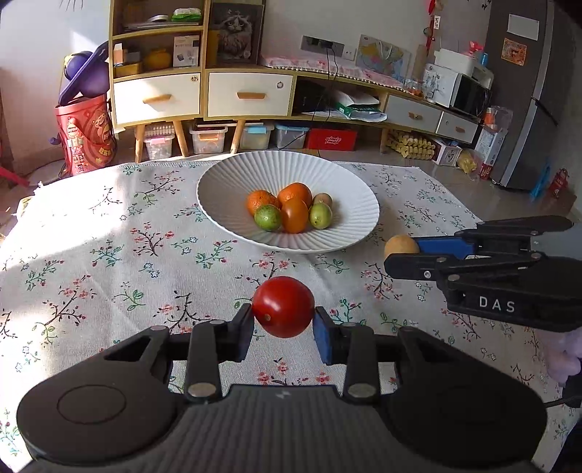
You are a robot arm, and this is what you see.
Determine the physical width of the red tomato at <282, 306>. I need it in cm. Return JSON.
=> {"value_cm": 3.4}
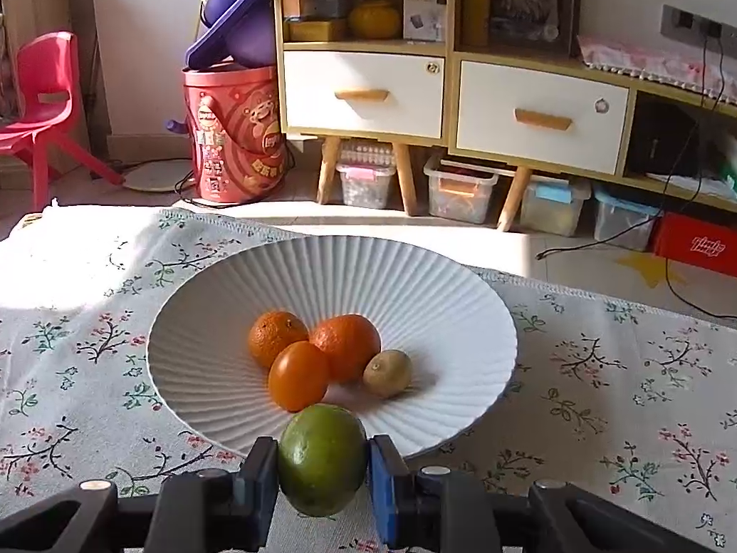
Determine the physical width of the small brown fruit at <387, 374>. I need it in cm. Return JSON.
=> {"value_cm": 2.9}
